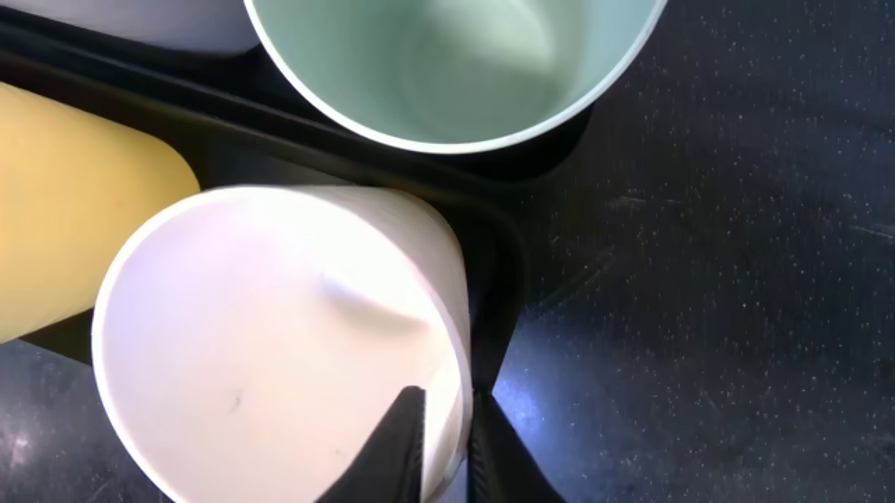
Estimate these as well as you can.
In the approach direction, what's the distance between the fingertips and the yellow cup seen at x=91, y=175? 0.035 m
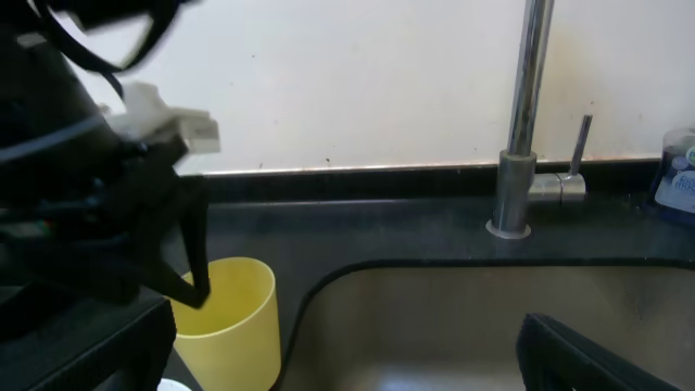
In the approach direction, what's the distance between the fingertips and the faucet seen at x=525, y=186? 0.267 m
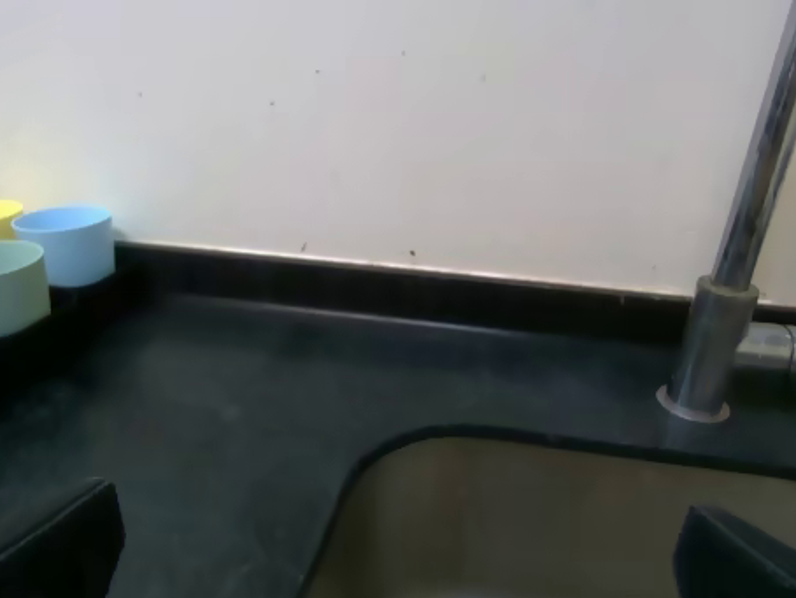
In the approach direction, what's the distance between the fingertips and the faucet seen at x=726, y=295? 0.254 m
